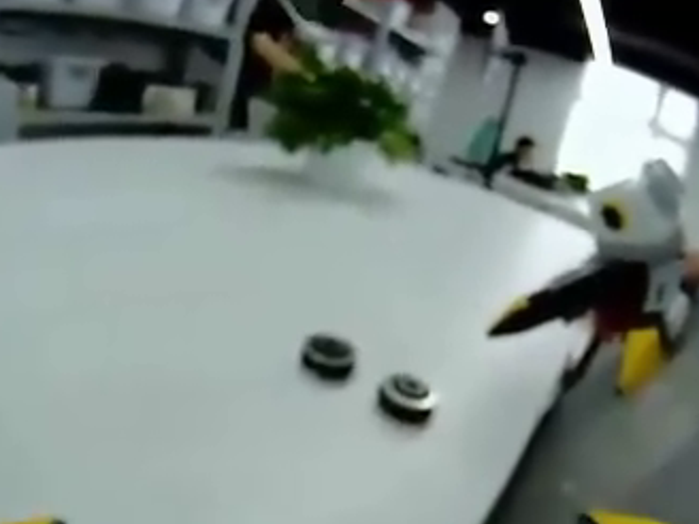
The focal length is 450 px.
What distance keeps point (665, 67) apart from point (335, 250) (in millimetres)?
5350

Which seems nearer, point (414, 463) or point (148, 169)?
point (414, 463)

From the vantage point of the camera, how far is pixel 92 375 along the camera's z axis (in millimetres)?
261

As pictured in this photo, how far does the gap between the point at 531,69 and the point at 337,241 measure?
520.9 centimetres

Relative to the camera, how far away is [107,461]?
203 millimetres

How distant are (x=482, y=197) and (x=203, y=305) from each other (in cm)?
148.7

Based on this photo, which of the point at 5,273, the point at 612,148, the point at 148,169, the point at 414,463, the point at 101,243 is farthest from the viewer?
the point at 612,148

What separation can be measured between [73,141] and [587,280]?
1148 mm

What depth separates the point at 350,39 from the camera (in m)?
3.48

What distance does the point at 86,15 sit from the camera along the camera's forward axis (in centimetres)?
173.5

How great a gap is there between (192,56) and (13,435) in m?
3.18

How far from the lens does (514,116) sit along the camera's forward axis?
4921 millimetres

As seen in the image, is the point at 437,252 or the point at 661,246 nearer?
the point at 661,246

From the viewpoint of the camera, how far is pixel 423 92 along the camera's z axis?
15.095ft

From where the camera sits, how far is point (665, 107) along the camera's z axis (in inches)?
154.80

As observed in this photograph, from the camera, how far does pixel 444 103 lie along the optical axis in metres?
5.10

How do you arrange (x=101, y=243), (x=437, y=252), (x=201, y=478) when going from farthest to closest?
(x=437, y=252), (x=101, y=243), (x=201, y=478)

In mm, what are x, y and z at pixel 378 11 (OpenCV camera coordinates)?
(277, -2140, 3440)

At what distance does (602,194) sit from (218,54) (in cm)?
317.9

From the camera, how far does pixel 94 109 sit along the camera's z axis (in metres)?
2.03

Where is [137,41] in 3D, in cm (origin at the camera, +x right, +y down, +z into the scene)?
(-132.5, -147.4, 246.0)

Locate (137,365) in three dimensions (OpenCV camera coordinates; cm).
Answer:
(-14.9, 7.1, 28.7)

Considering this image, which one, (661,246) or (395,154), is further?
(395,154)
